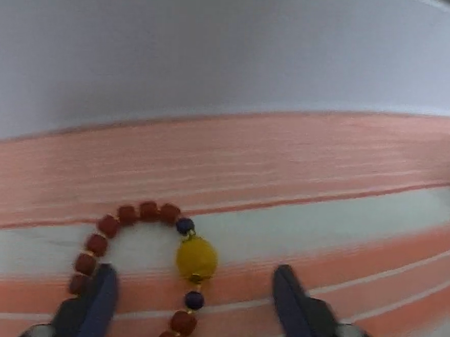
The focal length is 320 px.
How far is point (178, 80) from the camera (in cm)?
16.2
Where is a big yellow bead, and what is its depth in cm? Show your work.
Position in the image: (196, 258)
Endpoints: (187, 238), (205, 279)
Size in the image = sqrt((205 - 187)^2 + (279 - 238)^2) = 45 px
Actual size ≈ 1.8 cm
Depth = focal length * actual size / size in the image = 320 * 1.8 / 45 = 12.8 cm
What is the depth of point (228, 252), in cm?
13.1
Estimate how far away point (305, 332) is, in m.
0.079
